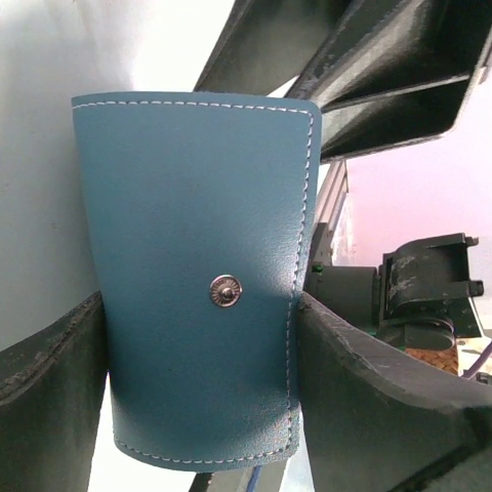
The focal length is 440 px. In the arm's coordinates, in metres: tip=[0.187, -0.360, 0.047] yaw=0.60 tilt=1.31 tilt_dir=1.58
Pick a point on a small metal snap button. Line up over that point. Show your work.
Small metal snap button: at (226, 287)
Going straight down, the gripper lands at: (104, 297)
Gap right in the image ≈ -0.028 m, after correcting for the viewing angle (in raw pixels, the point is right of the landing spot)
Gap up in the image ≈ 0.006 m
Image right, in the arm's axes = (cos(yaw), sin(yaw)) = (cos(0.60), sin(0.60)) = (0.825, 0.565)
Image up, in the arm's axes = (-sin(yaw), cos(yaw)) = (-0.565, 0.825)
Move = gap right × image right + gap up × image up = -0.028 × (0.825, 0.565) + 0.006 × (-0.565, 0.825) = (-0.026, -0.011) m
New position = tip + move = (0.187, -0.360) + (-0.026, -0.011) = (0.161, -0.371) m
Length of the move = √((-0.026)² + (-0.011)²) = 0.028 m
Lined up before moving (within 0.02 m)? 0.028 ≥ 0.02, so no
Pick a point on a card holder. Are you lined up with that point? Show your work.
Card holder: at (201, 161)
Going straight down, the gripper lands at: (104, 297)
Gap right in the image ≈ -0.039 m, after correcting for the viewing angle (in raw pixels, the point is right of the landing spot)
Gap up in the image ≈ 0.037 m
Image right, in the arm's axes = (cos(yaw), sin(yaw)) = (cos(0.60), sin(0.60)) = (0.825, 0.565)
Image up, in the arm's axes = (-sin(yaw), cos(yaw)) = (-0.565, 0.825)
Move = gap right × image right + gap up × image up = -0.039 × (0.825, 0.565) + 0.037 × (-0.565, 0.825) = (-0.053, 0.008) m
New position = tip + move = (0.187, -0.360) + (-0.053, 0.008) = (0.134, -0.352) m
Length of the move = √((-0.053)² + 0.008²) = 0.054 m
Lined up (within 0.02 m)? 0.054 ≥ 0.02, so no
